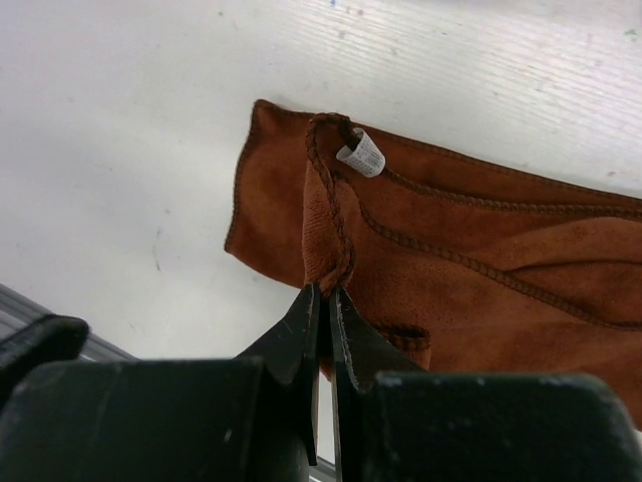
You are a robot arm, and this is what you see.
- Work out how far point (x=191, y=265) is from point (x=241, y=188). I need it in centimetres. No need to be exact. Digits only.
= 9
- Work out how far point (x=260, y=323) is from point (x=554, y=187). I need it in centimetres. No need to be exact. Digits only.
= 24
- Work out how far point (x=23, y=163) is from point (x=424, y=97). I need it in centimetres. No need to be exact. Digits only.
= 36
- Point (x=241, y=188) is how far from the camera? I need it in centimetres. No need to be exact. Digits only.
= 29
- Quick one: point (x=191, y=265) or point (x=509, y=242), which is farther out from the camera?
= point (x=191, y=265)
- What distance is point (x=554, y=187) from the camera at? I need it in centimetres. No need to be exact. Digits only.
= 23
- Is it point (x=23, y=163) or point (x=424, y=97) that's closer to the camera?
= point (x=424, y=97)
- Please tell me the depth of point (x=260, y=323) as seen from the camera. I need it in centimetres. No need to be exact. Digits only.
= 33
